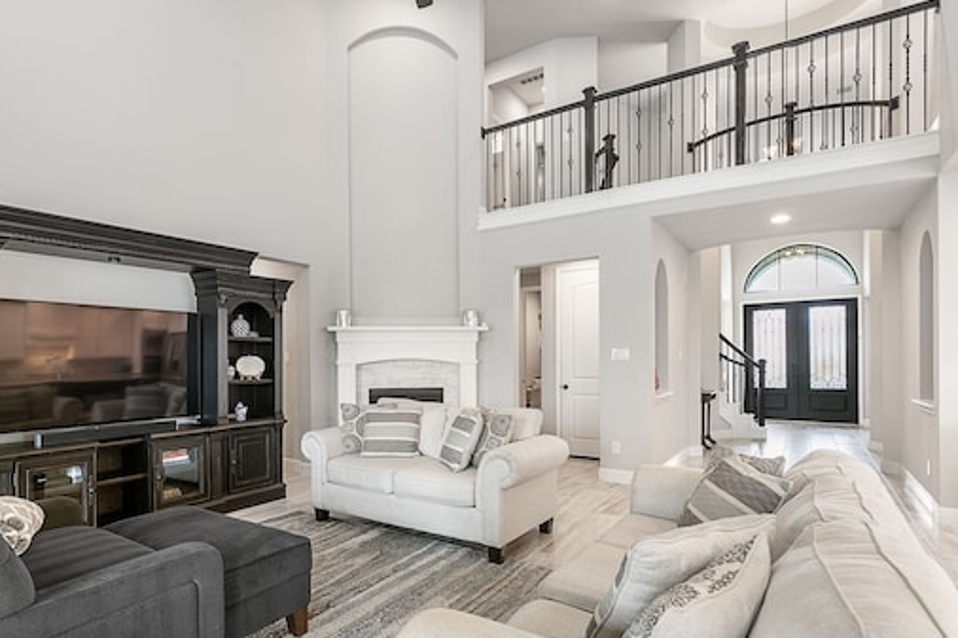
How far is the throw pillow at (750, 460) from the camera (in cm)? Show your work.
Edges: (703, 456), (785, 464)
True span ≈ 34.8 cm
Span in pixels = √((785 - 703)² + (464 - 456)²) = 82 px
Focal length ≈ 570 px
Distance = focal length × true span / span in pixels = 570 × 34.8 / 82 = 241.9 cm
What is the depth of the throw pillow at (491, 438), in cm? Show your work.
Edges: (490, 410), (476, 465)
True span ≈ 36.7 cm
Span in pixels = √((490 - 476)² + (465 - 410)²) = 57 px
Distance = focal length × true span / span in pixels = 570 × 36.7 / 57 = 367.0 cm
